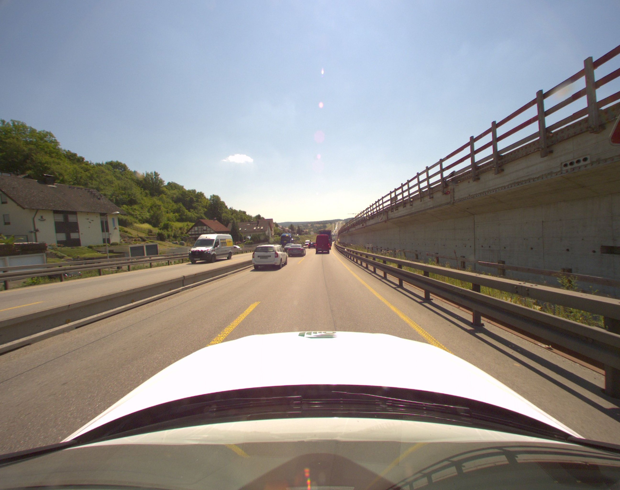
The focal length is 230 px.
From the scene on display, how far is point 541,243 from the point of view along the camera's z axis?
766 centimetres

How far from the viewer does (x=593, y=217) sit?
6174 mm

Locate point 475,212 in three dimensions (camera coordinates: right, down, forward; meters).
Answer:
(7.29, -1.37, 10.49)

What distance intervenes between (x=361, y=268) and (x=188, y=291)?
373 inches

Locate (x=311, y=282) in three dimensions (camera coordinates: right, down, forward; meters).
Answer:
(-0.12, 1.55, 9.47)

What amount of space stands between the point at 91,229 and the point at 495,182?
52986mm

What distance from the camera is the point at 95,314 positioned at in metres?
4.86

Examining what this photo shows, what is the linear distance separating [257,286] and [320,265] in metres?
8.05

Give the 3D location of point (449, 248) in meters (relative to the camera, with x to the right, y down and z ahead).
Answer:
(7.56, 0.26, 13.00)

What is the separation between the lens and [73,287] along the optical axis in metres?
9.34

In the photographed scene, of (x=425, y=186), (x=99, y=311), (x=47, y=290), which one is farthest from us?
(x=425, y=186)

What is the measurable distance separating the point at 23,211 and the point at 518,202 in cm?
5164

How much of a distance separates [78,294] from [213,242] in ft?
48.8

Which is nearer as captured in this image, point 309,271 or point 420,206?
point 309,271

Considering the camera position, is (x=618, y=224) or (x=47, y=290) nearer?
(x=618, y=224)

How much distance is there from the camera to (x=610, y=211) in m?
5.82

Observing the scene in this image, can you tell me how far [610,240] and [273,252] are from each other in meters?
12.4

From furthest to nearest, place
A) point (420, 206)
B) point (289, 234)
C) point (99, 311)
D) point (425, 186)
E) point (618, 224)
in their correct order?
point (289, 234) → point (420, 206) → point (425, 186) → point (618, 224) → point (99, 311)

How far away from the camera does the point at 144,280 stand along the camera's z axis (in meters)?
10.9

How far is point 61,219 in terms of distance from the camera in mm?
34472

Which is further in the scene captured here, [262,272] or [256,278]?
[262,272]

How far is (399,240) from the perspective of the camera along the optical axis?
822 inches

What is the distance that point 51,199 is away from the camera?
34.5 meters
